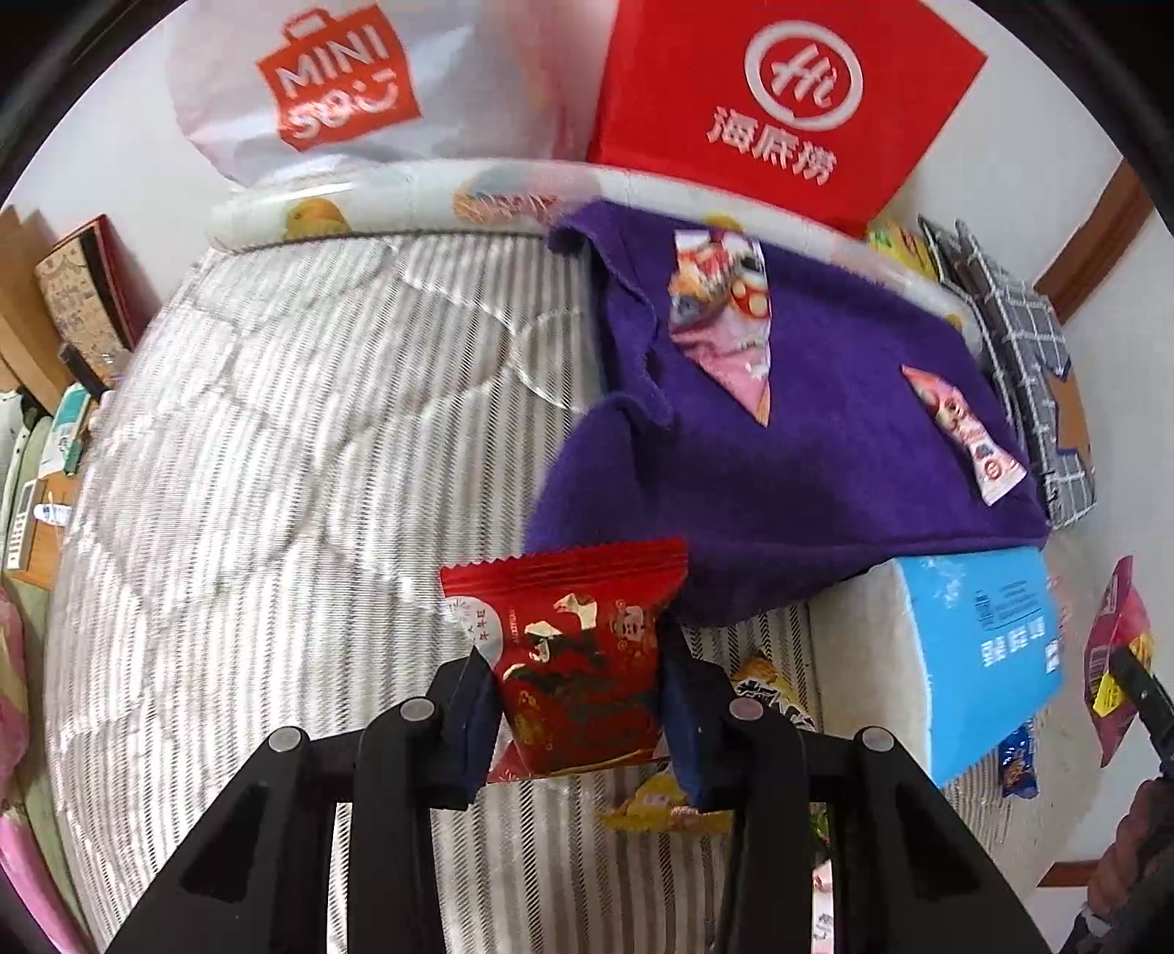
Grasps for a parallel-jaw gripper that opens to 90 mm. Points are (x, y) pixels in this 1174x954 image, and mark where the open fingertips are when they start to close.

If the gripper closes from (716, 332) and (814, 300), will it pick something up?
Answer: No

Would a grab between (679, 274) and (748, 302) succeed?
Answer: No

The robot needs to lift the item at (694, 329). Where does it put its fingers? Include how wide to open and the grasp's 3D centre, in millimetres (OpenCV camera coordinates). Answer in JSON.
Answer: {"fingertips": [[626, 280], [796, 337]], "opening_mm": 85, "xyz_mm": [62, -91, 183]}

